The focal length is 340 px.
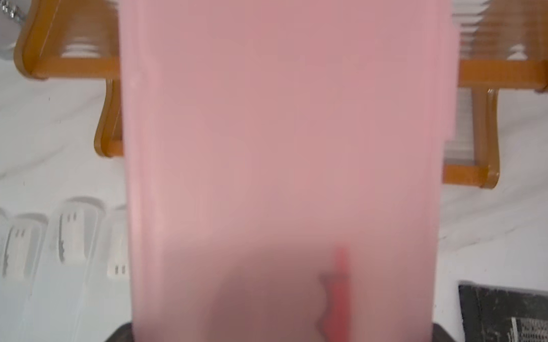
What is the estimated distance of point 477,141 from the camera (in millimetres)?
376

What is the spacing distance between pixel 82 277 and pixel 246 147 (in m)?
0.46

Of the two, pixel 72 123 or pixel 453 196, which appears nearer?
pixel 453 196

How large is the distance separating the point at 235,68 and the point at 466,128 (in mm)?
393

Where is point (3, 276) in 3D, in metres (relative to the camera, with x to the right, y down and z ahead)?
(-0.362, 0.131, 0.477)

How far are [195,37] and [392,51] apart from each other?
4.4 cm

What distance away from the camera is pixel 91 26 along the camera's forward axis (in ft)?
1.17

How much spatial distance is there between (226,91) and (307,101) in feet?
0.06

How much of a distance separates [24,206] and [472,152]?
59.7 cm

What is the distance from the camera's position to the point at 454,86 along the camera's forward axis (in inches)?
2.96

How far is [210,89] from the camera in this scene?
7.5 centimetres

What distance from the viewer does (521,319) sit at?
334 millimetres

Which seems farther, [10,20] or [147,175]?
[10,20]

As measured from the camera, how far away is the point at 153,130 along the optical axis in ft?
0.25

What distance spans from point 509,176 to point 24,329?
2.003 feet

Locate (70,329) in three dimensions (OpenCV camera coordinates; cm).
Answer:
(-25.0, 18.0, 43.9)

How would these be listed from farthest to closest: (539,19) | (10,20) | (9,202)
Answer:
(10,20)
(9,202)
(539,19)

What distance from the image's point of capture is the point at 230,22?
0.241 ft

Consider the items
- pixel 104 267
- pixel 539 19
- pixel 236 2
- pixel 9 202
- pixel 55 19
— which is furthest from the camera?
pixel 9 202

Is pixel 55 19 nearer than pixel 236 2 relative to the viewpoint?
No

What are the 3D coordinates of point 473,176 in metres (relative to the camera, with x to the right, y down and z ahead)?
(0.214, 0.004, 0.360)

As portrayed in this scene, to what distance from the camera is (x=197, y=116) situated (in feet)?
0.25

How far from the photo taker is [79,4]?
36.0cm
